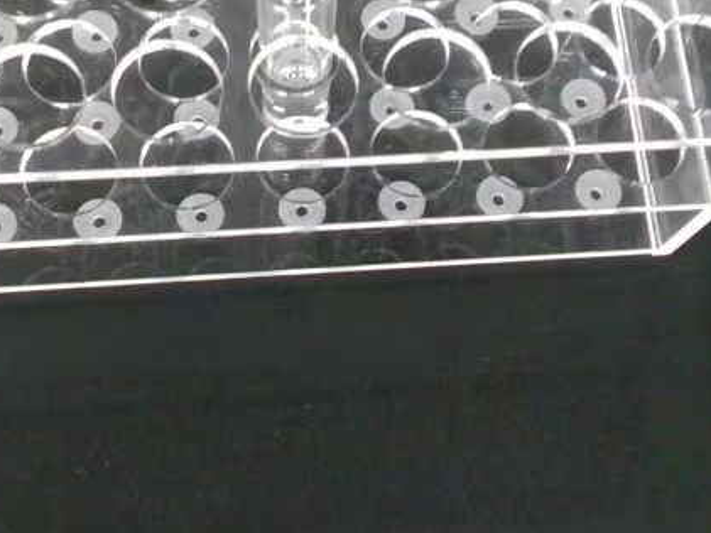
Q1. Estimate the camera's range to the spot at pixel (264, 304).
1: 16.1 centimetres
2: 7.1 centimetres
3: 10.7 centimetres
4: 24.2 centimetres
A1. 4

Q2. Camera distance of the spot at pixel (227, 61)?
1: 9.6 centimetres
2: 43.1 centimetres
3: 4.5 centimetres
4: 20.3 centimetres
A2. 4

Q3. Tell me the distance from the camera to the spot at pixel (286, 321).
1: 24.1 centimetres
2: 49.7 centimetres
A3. 1

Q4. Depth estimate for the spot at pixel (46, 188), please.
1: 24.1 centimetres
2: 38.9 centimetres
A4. 1

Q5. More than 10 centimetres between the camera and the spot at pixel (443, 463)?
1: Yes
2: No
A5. 1

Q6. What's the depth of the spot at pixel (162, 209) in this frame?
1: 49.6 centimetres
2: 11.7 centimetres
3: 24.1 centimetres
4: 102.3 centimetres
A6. 3

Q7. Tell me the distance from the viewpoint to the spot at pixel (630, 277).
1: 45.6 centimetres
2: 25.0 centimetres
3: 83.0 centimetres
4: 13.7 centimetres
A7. 2

